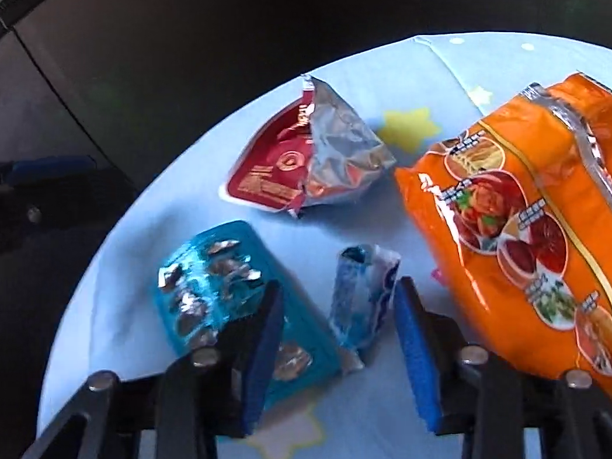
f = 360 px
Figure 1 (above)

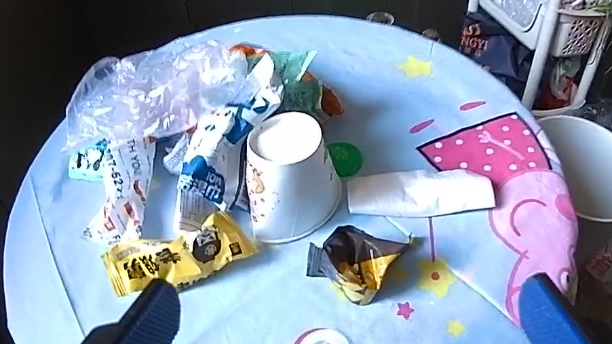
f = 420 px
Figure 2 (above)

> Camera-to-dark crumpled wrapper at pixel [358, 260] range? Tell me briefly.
It's about 26.9 cm away.
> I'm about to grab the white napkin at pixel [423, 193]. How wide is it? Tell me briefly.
Around 4.0 cm, I'd say.
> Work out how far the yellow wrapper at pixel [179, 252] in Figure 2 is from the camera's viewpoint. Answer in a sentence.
The camera is 27.3 cm from the yellow wrapper at pixel [179, 252] in Figure 2.
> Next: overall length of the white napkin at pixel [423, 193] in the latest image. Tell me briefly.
12.3 cm.
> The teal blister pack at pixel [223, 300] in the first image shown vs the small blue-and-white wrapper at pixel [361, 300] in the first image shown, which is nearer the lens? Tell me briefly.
Going with the small blue-and-white wrapper.
